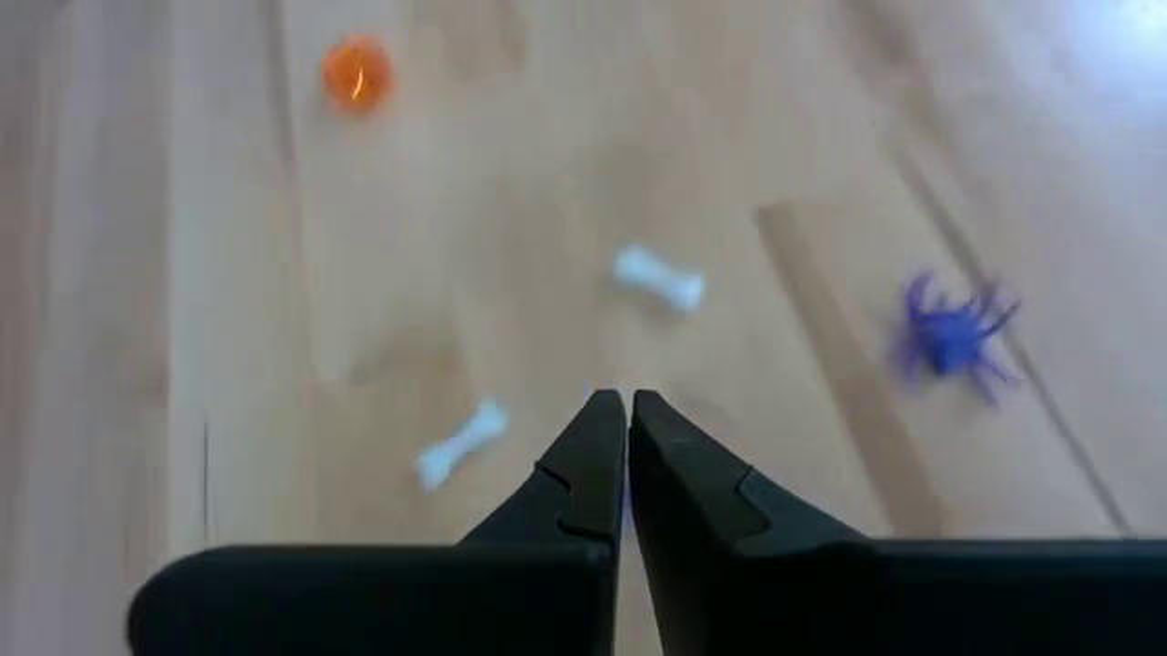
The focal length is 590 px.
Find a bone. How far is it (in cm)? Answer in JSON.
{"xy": [484, 427], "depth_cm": 15.0}
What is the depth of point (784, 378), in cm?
14.5
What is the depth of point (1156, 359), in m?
0.135
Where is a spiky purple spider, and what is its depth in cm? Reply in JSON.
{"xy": [945, 330], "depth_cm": 14.3}
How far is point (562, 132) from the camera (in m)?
0.181
